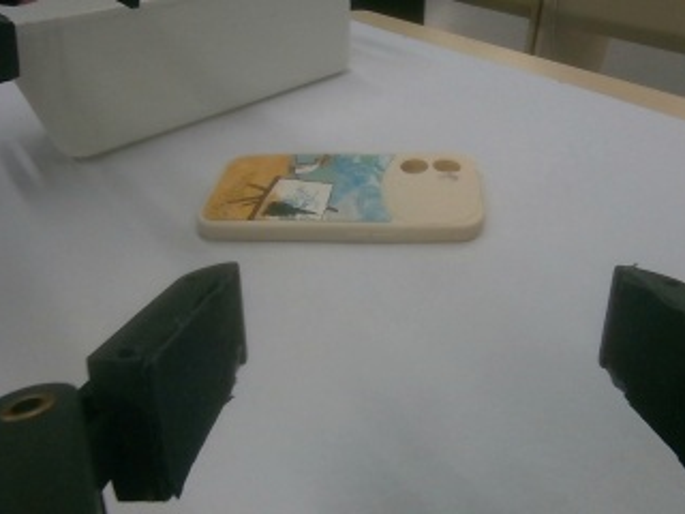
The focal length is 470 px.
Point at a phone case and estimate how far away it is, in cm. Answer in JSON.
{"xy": [300, 198], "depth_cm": 27.7}
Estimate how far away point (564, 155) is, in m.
0.32
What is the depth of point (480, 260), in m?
0.25
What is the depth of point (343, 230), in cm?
26.1
